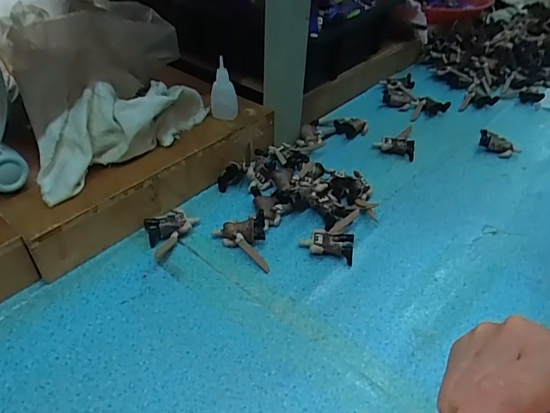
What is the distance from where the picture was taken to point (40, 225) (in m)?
0.421

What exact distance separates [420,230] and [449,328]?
0.137m

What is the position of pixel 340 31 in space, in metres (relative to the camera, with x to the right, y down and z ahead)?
(0.092, -0.247, 0.621)

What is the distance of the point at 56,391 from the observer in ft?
1.183

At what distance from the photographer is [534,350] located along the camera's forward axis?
0.203 m

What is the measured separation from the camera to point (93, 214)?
0.448 m

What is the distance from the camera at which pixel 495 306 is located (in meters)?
0.450

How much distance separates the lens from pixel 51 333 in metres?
0.400

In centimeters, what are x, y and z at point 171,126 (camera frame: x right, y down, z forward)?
(-12.6, -9.8, 53.9)

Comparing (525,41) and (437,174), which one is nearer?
(437,174)

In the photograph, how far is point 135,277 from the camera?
1.482 feet

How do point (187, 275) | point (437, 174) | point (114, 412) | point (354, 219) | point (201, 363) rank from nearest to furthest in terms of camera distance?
point (114, 412) → point (201, 363) → point (187, 275) → point (354, 219) → point (437, 174)

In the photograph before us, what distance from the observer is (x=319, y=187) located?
533 millimetres

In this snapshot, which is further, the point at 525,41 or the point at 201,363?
the point at 525,41

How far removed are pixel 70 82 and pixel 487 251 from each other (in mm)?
503

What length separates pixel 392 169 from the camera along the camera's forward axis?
625 millimetres

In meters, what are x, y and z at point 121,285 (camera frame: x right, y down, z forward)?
(-0.154, 0.079, 0.443)

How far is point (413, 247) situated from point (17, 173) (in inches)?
17.03

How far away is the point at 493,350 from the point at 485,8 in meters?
1.044

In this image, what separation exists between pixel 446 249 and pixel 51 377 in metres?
0.422

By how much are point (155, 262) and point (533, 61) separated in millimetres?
858

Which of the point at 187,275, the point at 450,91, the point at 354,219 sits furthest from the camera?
the point at 450,91
